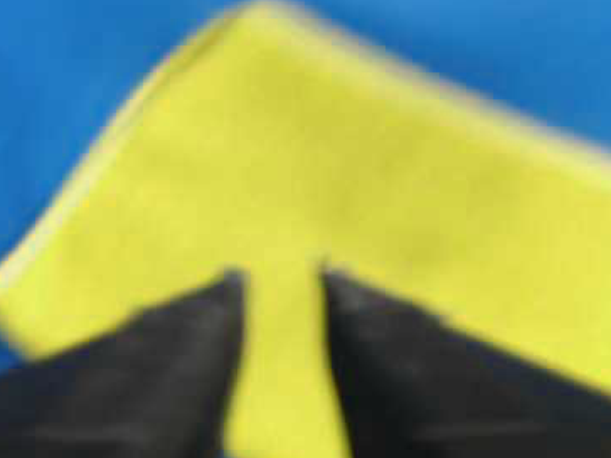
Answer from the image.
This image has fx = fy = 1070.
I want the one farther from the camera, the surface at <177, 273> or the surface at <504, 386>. The surface at <177, 273>.
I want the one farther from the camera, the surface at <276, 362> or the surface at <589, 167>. The surface at <589, 167>.
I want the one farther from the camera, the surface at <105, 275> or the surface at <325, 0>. The surface at <325, 0>.
